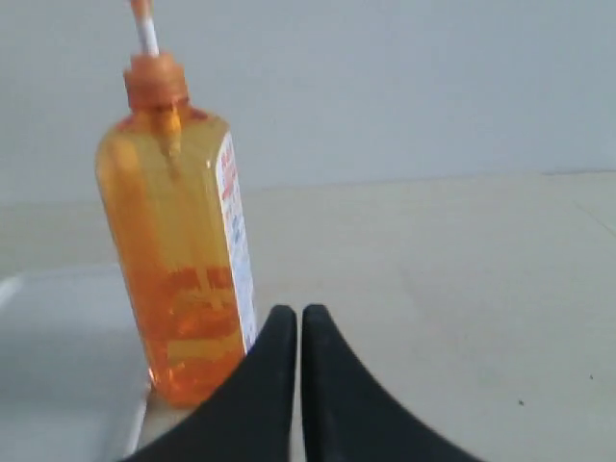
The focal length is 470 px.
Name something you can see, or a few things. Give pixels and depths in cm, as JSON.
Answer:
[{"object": "bottle", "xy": [183, 250], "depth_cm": 30.1}]

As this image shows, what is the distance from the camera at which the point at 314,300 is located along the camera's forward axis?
46.7 cm

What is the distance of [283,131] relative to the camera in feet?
2.159

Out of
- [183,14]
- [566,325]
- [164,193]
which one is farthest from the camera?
[183,14]

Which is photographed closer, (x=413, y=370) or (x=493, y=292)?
(x=413, y=370)

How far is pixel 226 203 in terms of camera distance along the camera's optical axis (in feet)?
0.986

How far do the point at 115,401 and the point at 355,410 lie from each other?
35.4 centimetres

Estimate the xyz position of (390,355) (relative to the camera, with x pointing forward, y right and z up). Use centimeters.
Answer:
(39.7, 7.0, -12.0)

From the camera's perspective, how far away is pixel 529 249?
1.742ft

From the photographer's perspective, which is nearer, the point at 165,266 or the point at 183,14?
the point at 165,266

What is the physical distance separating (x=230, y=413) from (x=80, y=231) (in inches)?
24.02

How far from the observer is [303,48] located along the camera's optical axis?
0.607 meters

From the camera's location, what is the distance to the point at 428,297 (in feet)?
1.520

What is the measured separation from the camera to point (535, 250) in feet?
1.734

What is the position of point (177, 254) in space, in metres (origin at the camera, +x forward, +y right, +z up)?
(0.302, -0.082, -0.027)

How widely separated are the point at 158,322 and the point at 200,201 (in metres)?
0.100

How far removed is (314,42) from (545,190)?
376mm

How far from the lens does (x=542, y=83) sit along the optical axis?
2.113 ft
